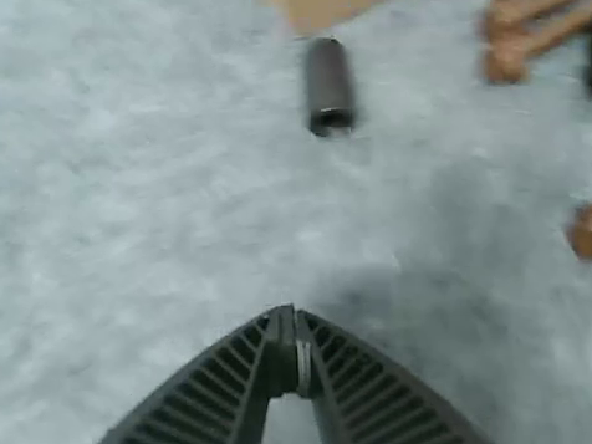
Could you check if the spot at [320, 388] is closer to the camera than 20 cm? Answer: yes
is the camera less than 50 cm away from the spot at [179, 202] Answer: yes
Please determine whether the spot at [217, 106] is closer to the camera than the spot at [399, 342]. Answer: no
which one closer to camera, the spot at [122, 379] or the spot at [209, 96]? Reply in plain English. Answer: the spot at [122, 379]
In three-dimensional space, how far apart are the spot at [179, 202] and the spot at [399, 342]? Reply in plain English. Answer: About 9 cm.
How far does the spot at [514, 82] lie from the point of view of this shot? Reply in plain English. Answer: 21 cm from the camera.
